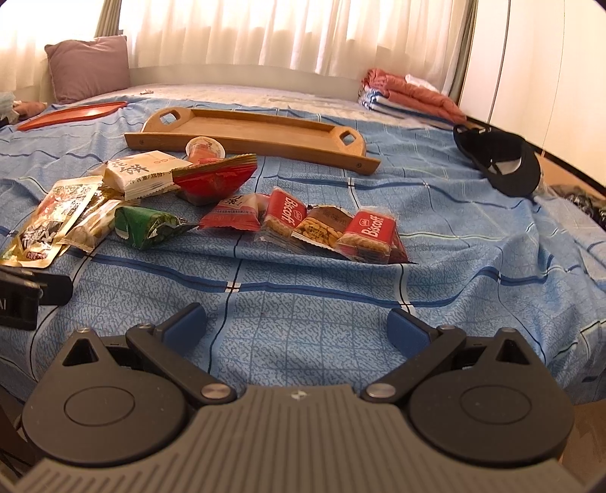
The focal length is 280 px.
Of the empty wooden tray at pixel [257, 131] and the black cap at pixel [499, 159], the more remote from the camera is the black cap.
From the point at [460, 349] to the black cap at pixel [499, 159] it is 31.6 in.
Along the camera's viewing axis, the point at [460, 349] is 2.9 in out.
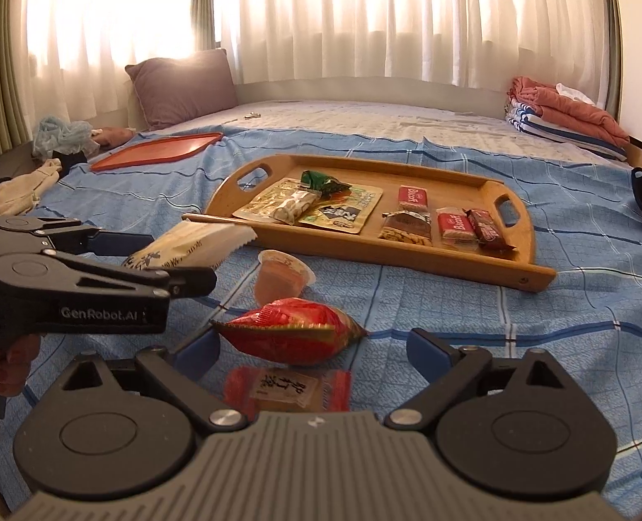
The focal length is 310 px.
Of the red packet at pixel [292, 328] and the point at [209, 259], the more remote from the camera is the point at [209, 259].
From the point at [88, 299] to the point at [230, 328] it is 2.4 in.
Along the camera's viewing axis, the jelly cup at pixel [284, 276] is 8.8 in out.
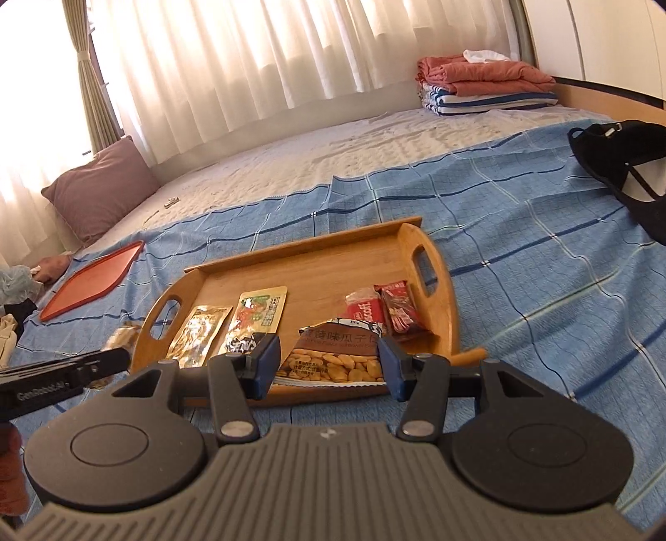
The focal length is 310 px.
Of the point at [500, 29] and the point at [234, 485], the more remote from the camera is the point at [500, 29].
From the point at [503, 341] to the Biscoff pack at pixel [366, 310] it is 5.3 in.
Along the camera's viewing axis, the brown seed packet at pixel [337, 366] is 5.3 in out.
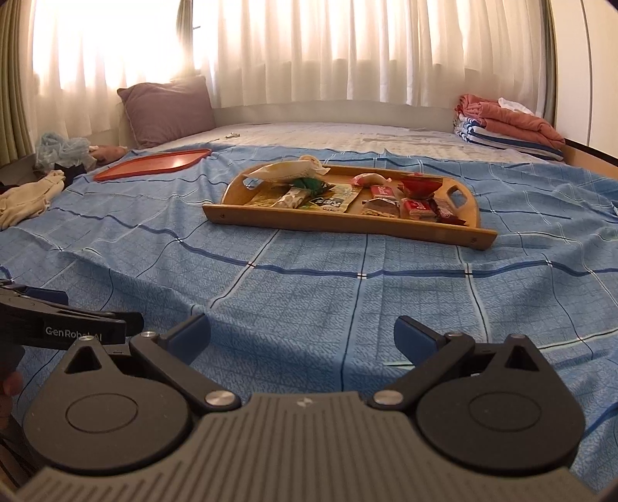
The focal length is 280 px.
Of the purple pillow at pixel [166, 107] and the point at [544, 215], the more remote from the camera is the purple pillow at pixel [166, 107].
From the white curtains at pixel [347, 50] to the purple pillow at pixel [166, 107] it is 42.2 in.
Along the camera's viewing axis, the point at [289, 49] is 57.1 in out.
